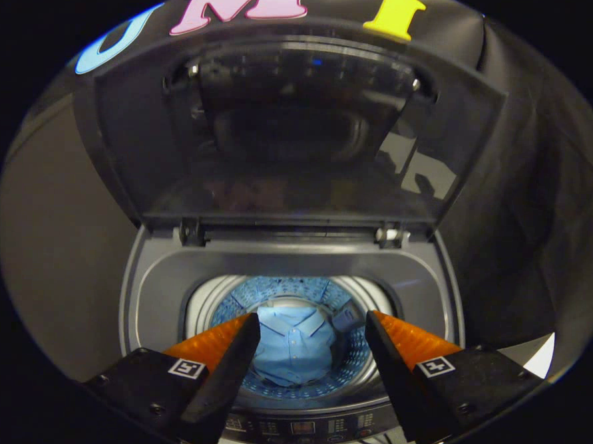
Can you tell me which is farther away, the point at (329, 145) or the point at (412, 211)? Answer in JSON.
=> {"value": "point at (412, 211)"}
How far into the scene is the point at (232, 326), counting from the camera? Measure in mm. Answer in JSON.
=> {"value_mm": 120}
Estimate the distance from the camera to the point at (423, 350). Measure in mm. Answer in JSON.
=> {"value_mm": 75}
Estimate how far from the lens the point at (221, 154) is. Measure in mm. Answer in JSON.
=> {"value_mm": 184}
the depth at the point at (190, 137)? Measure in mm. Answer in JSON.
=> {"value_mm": 169}
